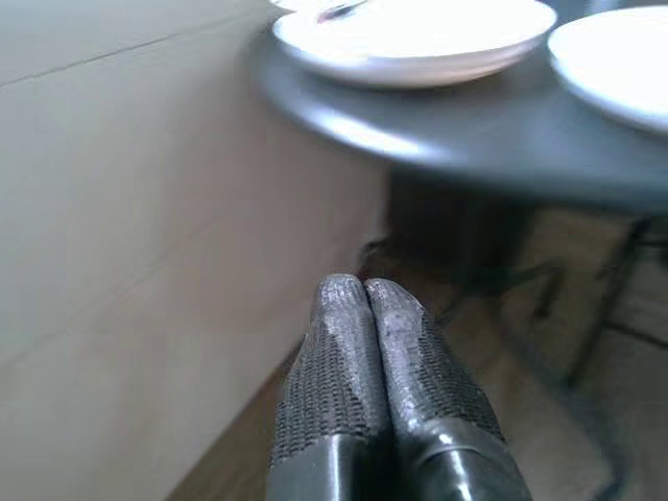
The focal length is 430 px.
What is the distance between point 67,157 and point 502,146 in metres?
0.392

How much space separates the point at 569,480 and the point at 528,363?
8.79 inches

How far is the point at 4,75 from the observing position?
345 mm

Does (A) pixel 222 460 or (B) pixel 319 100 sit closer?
(B) pixel 319 100

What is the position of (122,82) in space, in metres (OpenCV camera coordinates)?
(-0.220, -0.171, 0.432)

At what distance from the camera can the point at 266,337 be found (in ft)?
2.867

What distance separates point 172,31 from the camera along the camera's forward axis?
1.521 feet

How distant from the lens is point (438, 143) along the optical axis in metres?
0.282

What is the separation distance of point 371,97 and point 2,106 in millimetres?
305

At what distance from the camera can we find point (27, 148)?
1.232ft

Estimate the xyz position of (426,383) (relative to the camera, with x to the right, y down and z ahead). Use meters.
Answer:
(0.013, 0.019, 0.062)

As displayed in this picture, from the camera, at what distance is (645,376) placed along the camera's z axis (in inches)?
34.86

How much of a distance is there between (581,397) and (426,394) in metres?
0.981

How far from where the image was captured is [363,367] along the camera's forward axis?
0.213 ft

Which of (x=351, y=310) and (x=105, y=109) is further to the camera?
(x=105, y=109)

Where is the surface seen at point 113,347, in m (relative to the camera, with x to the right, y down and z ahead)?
(-0.282, 0.122, 0.530)

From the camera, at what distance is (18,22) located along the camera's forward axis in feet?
1.123

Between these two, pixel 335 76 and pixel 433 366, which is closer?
pixel 433 366

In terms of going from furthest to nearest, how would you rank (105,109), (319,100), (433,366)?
(105,109) > (319,100) > (433,366)

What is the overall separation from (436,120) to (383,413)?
279 mm

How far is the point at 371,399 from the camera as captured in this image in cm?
6.1

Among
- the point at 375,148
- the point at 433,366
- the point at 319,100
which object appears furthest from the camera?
the point at 319,100

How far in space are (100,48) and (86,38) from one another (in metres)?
0.015
